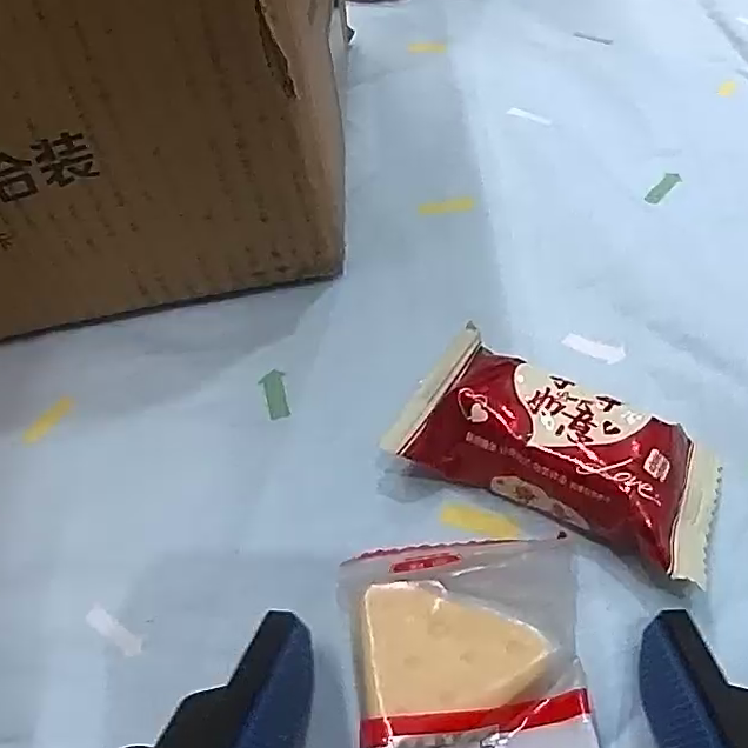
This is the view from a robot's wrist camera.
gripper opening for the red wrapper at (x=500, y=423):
24 millimetres.
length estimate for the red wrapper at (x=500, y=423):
62 millimetres.
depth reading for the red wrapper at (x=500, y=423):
130 millimetres.
